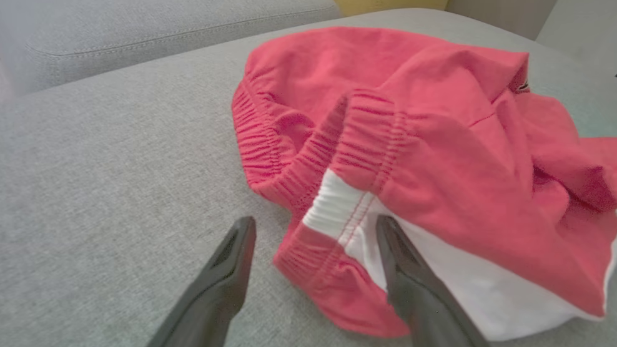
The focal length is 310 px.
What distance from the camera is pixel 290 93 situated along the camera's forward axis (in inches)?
6.40

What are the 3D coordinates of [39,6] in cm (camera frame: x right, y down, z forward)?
(-37.8, -23.5, 43.7)

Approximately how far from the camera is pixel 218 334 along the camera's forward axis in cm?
6.9

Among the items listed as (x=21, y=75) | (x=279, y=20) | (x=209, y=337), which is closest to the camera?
(x=209, y=337)

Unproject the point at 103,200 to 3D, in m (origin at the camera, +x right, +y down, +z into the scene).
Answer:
(-0.100, 0.013, 0.149)

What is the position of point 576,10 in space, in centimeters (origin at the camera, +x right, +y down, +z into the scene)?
(72.6, -44.4, 82.2)

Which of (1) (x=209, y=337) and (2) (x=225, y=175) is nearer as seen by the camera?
(1) (x=209, y=337)

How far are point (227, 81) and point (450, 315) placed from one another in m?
0.232

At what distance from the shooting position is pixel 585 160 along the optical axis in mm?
149

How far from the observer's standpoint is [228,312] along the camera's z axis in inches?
2.99

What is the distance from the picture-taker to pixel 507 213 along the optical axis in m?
0.097

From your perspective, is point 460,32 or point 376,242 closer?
point 376,242

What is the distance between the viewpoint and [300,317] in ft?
0.381

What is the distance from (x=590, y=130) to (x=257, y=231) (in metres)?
0.309

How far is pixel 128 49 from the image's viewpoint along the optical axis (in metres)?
0.413

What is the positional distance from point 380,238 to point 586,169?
0.131 meters

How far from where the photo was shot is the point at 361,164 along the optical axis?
9.7cm

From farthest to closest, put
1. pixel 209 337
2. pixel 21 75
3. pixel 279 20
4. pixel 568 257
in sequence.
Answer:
1. pixel 279 20
2. pixel 21 75
3. pixel 568 257
4. pixel 209 337

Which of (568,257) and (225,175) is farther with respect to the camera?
(225,175)

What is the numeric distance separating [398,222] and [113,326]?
0.110 meters

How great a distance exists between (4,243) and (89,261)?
42 mm

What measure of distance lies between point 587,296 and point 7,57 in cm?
65.2

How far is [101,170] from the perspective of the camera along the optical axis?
0.165 metres
